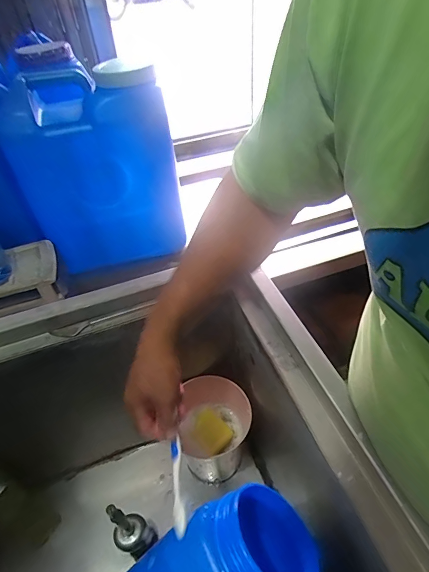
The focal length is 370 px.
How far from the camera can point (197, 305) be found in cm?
42.0

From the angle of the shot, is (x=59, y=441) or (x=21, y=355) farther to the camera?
(x=59, y=441)

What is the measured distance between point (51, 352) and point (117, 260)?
0.42 meters

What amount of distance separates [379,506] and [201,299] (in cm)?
26.8

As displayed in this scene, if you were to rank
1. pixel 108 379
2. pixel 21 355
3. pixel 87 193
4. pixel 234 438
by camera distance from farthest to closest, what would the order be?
pixel 87 193
pixel 234 438
pixel 108 379
pixel 21 355

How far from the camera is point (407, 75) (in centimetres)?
18.6

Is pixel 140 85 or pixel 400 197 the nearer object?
pixel 400 197

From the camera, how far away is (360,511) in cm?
33.3

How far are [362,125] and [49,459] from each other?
0.78m

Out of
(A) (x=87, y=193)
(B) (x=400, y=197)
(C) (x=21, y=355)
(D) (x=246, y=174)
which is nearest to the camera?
(B) (x=400, y=197)

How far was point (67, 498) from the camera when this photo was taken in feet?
2.35

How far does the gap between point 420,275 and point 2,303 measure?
726 millimetres

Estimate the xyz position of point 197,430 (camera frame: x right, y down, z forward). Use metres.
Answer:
(-0.034, 0.296, 0.741)

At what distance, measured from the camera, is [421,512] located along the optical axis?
30.3 centimetres

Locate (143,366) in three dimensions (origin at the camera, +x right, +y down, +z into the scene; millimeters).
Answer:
(-83, 93, 422)

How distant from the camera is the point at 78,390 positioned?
0.63 metres

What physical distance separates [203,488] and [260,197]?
23.79 inches

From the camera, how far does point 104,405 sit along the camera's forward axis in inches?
27.43

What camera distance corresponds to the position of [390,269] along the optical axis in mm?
237

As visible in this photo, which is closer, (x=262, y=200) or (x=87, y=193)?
(x=262, y=200)

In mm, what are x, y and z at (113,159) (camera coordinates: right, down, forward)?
(-208, -260, 773)

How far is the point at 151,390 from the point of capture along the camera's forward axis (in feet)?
1.38

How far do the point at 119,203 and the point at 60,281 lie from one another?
8.45 inches
